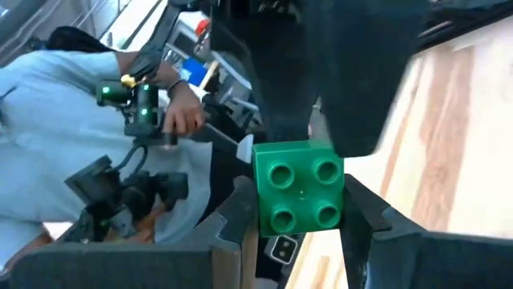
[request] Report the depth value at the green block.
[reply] About 3.7 inches.
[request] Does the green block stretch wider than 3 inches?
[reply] No.
